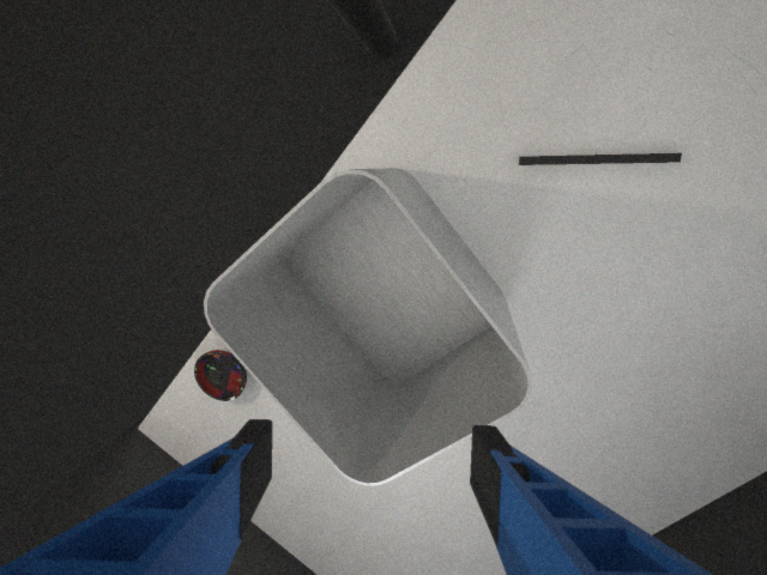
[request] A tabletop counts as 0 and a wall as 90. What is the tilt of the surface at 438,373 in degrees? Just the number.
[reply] 90
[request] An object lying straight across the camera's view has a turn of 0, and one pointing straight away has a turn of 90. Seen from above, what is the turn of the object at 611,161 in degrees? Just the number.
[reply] 1
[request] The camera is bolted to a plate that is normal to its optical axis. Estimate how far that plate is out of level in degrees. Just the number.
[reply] 20
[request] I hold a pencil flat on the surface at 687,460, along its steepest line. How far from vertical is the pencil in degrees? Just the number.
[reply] 90
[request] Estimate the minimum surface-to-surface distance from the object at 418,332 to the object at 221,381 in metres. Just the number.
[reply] 0.17
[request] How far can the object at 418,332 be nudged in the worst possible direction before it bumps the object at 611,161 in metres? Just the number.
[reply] 0.11
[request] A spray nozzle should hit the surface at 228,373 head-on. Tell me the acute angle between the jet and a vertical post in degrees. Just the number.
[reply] 0
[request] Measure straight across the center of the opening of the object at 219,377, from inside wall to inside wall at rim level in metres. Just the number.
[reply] 0.08
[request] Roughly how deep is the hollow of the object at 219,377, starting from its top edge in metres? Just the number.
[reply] 0.02
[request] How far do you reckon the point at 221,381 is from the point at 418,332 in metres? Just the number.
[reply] 0.35
